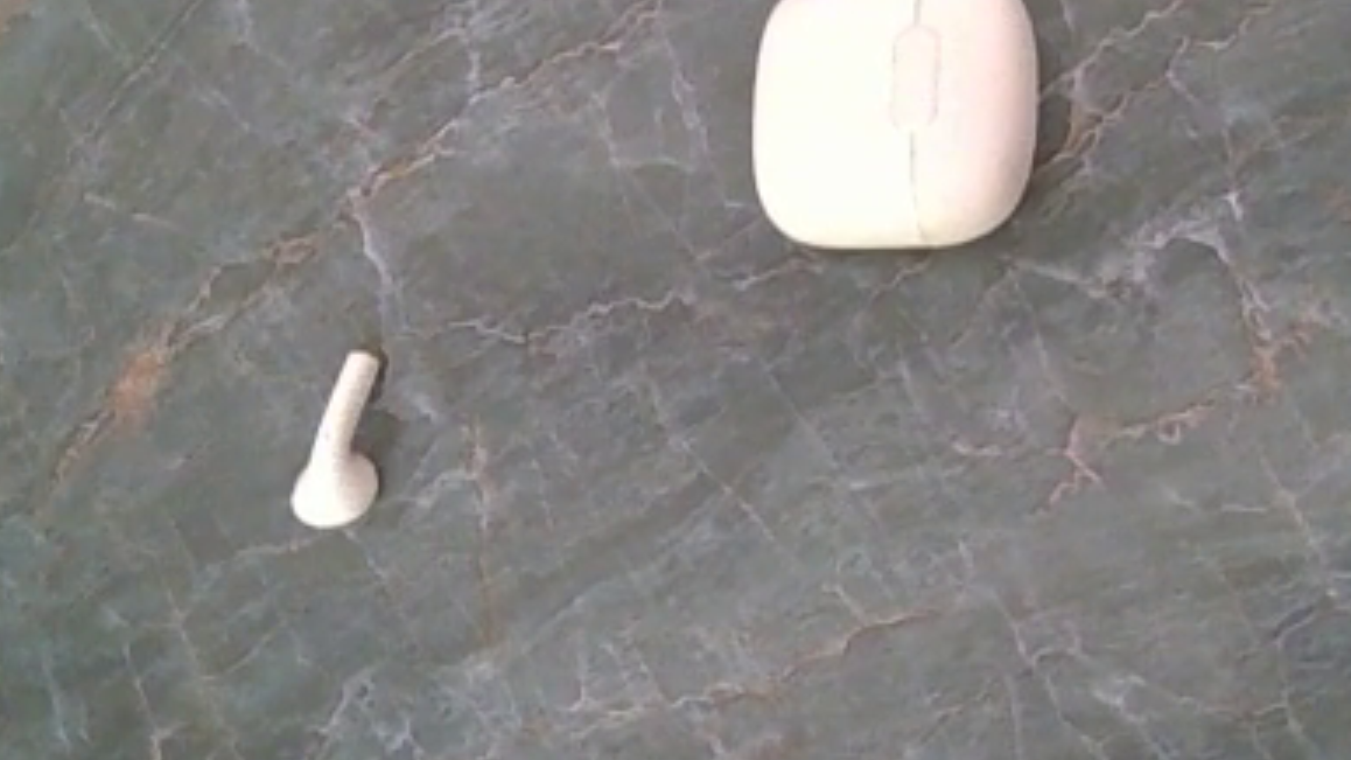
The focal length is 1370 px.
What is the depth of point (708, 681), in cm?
22.9
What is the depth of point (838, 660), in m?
0.222
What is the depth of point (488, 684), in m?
0.243
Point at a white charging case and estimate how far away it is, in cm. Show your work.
Location: (890, 71)
Edge pixels: (754, 103), (1034, 103)
Span in the image = 1034 - 754 = 280 px
Real span: about 4.5 cm
Distance = focal length * real span / span in the image = 1370 * 4.5 / 280 = 22.0 cm
